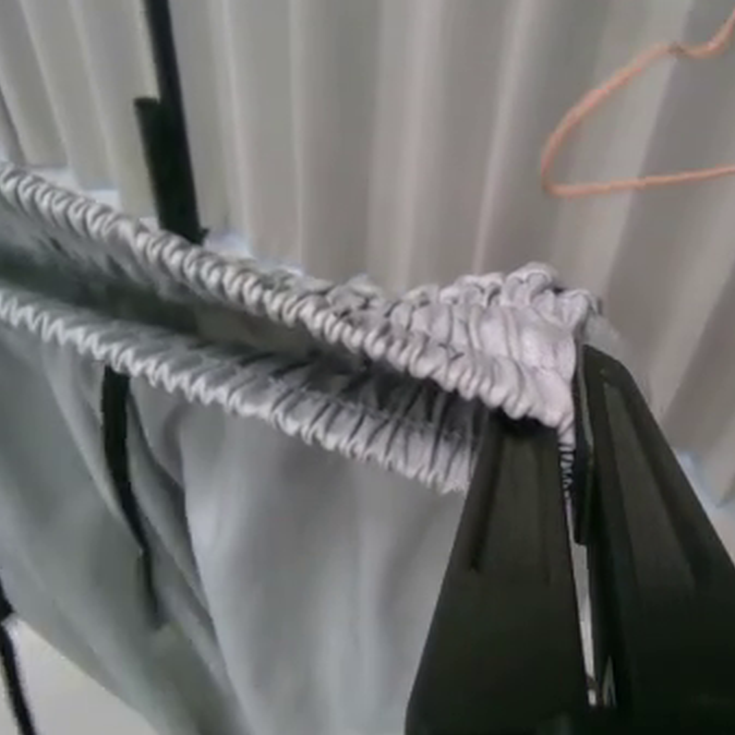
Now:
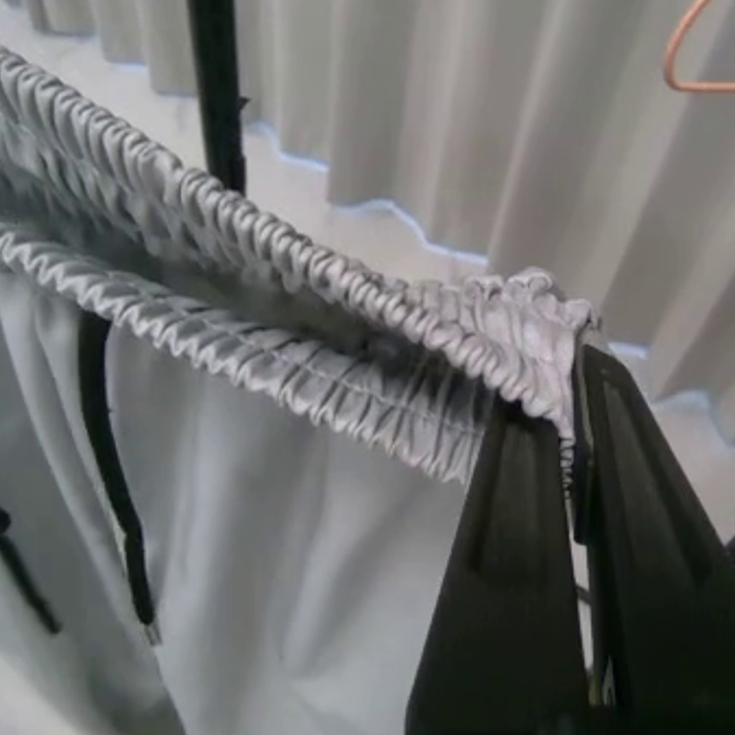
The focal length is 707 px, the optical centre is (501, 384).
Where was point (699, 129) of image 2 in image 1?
[649, 208]
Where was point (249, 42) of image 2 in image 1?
[215, 160]
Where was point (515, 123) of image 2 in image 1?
[475, 215]
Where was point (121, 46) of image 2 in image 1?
[93, 176]
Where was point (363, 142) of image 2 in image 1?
[330, 245]
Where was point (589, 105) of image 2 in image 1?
[543, 194]
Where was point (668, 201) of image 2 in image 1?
[628, 277]
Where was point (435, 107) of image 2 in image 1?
[397, 207]
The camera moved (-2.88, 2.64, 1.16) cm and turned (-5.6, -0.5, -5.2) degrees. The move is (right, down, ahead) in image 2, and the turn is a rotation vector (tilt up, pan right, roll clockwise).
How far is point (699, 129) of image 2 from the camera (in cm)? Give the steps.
Same point in image 1: (649, 208)
Lens distortion: small
With the camera's turn undone = (649, 208) rotated by (5.6, 0.5, 5.2) degrees = (679, 147)
Disparity in x = 679 - 699 = -20 px
Pixels from centre = 679 - 501 = 178 px
Depth = (focal length · move right - pixels from centre · move ahead) / disparity = (707 · (-2.88) - 178 · 1.16) / (-20) = (-2036.16 - 206.48) / (-20) = -2242.64 / (-20) = 112.1 cm
